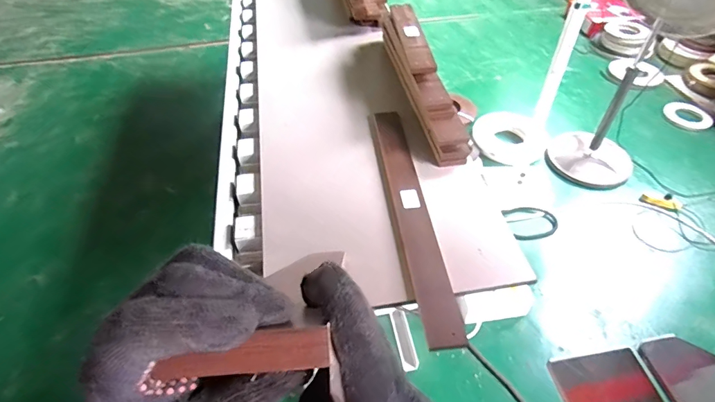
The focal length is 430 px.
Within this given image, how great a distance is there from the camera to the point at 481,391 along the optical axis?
59.72 inches

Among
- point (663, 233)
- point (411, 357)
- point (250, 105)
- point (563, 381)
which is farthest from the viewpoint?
point (663, 233)

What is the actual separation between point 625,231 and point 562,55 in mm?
985

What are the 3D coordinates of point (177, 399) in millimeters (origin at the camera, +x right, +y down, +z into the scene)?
(-85, 94, 201)

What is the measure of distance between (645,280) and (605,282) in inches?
6.67

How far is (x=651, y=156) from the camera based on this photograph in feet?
7.774

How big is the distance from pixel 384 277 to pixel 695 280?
1.691m

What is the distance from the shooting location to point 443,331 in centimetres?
84.5

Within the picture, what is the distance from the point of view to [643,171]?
7.362ft

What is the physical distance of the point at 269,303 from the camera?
202mm

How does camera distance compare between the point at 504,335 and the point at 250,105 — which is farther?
the point at 504,335

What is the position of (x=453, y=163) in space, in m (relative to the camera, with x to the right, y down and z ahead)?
(0.269, -0.106, 1.194)

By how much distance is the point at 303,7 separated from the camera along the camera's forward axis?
1961 millimetres

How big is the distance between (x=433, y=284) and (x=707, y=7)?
1.548m

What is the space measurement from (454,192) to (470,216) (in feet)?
0.281

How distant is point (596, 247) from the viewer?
2.171m

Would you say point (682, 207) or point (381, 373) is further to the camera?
point (682, 207)

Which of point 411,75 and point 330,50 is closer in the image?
point 411,75

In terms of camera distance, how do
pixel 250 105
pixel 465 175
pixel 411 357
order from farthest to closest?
pixel 411 357, pixel 250 105, pixel 465 175

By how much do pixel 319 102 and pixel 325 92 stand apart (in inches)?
2.91

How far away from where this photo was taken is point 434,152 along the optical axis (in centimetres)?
118.4

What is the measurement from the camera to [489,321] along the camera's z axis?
170.4cm

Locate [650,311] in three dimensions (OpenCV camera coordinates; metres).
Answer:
(1.320, 0.497, 1.913)
